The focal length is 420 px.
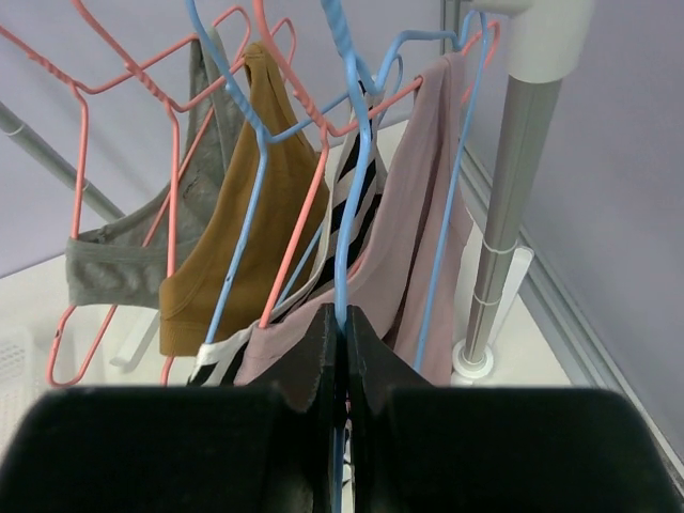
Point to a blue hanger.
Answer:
(342, 289)

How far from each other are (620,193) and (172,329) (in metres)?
0.447

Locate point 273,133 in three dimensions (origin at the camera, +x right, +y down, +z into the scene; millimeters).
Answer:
(-66, -116, 378)

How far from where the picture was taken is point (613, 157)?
42.3 cm

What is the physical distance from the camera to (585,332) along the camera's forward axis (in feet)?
1.882

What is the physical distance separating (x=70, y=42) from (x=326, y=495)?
2.103 ft

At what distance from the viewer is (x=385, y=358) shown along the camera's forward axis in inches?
3.77

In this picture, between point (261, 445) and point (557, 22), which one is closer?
point (261, 445)

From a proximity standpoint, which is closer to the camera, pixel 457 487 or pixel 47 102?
pixel 457 487

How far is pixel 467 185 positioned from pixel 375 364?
0.675m

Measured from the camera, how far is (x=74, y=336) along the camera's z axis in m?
0.718

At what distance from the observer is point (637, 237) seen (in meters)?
0.434

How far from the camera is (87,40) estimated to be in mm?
519

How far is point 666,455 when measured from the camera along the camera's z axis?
500 mm

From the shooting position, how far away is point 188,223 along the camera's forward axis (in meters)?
0.423

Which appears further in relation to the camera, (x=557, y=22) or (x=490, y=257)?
(x=490, y=257)

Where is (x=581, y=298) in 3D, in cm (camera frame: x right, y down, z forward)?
(33.1, 5.3, 58.3)

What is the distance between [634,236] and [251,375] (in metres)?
0.417
